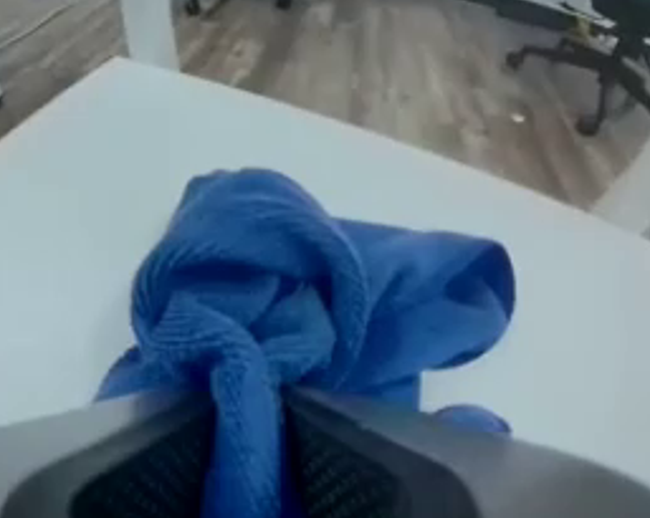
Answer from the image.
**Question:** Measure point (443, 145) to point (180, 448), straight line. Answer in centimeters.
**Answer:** Roughly 96.3 cm.

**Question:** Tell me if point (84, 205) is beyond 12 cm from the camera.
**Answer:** Yes

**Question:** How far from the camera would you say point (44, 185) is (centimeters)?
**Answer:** 16.5 cm.

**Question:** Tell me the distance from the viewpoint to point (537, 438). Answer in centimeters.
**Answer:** Point (537, 438) sits about 14.5 cm away.

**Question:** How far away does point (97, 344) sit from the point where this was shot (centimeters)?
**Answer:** Around 13.4 cm.

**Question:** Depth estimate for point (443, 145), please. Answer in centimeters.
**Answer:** About 92.7 cm.

